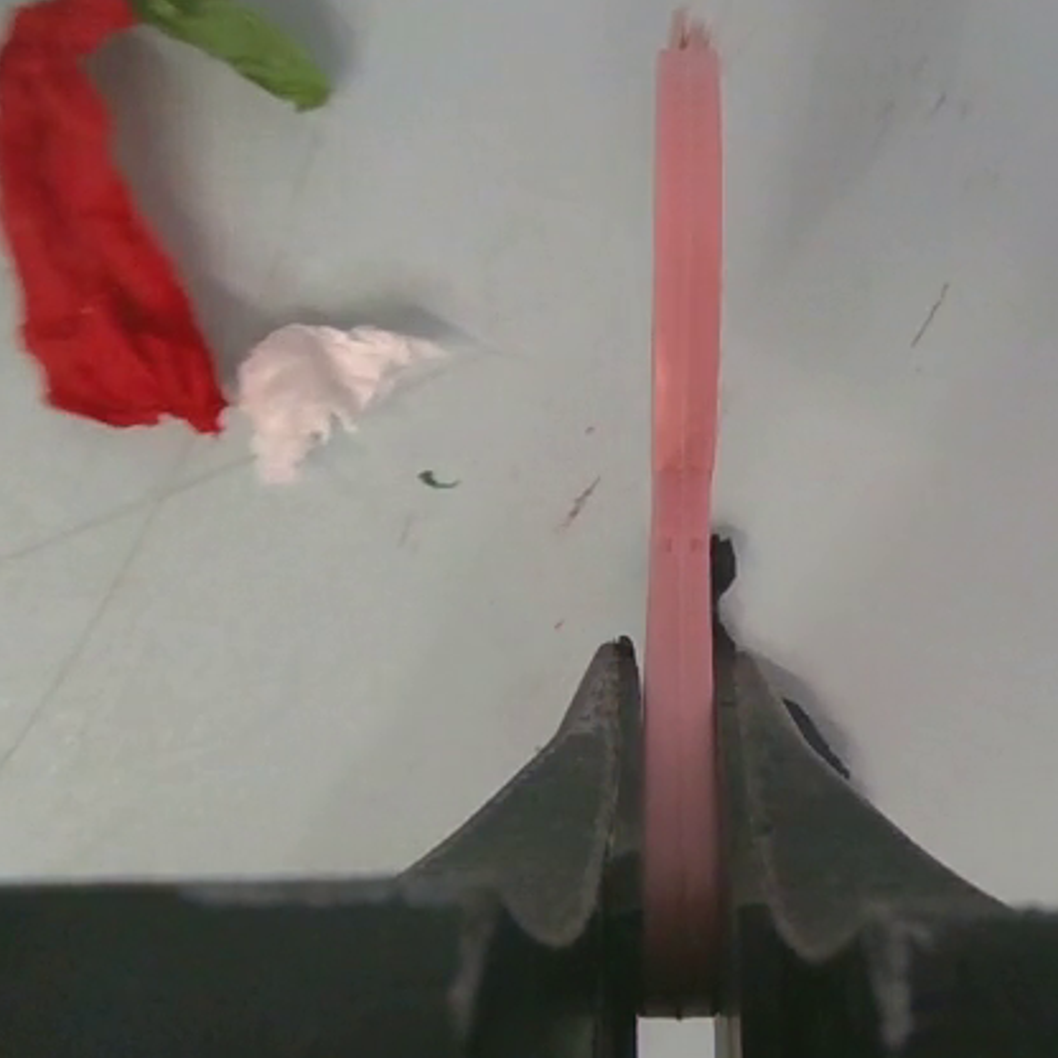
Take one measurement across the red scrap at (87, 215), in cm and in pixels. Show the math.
Real size ≈ 10.6 cm
Edge pixels: (37, 4), (136, 422)
Size in the image = √((136 − 37)² + (422 − 4)²) = 430 px
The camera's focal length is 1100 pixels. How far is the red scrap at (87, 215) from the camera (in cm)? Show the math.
Distance from the camera = focal length × real size / size in the image = 1100 × 10.6 / 430 = 27.1 cm
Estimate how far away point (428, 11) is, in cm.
31.5
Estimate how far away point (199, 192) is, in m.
0.30
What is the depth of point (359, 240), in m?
0.32
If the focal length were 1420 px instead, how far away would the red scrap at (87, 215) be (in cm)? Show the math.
Distance from the camera = focal length × real size / size in the image = 1420 × 10.6 / 430 = 35.0 cm
